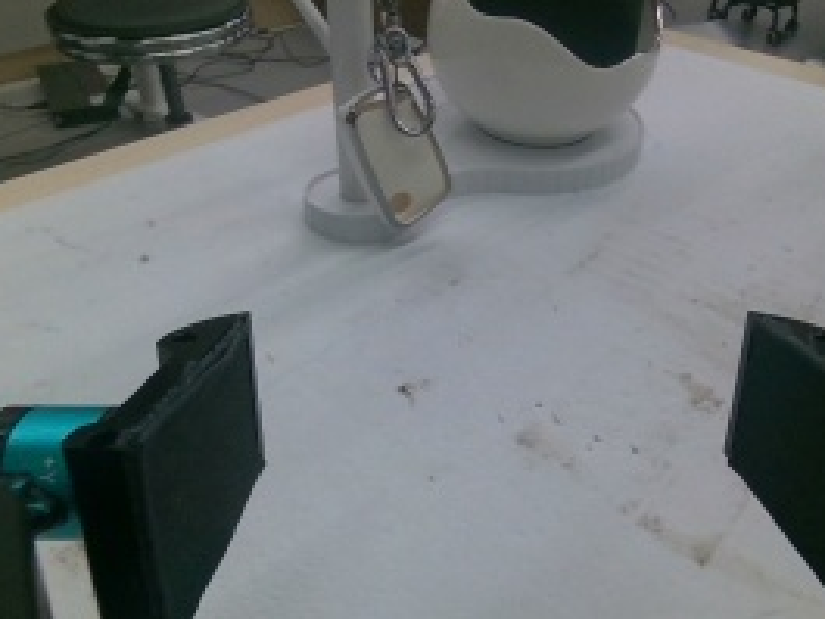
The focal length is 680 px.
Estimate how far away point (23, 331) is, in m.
0.28
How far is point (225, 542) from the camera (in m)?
0.09
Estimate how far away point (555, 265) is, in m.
0.33
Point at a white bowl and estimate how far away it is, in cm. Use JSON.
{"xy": [540, 97], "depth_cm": 36.4}
